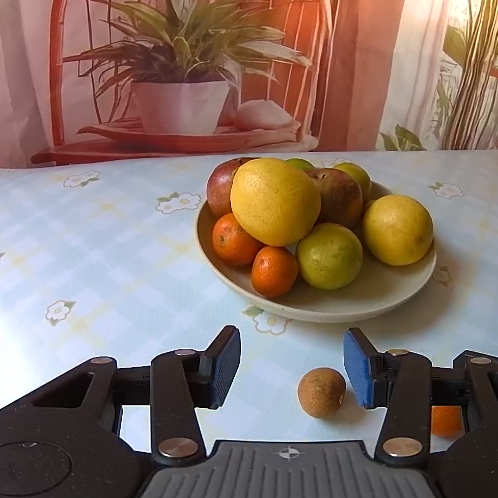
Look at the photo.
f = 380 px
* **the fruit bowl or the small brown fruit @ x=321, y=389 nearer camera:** The small brown fruit.
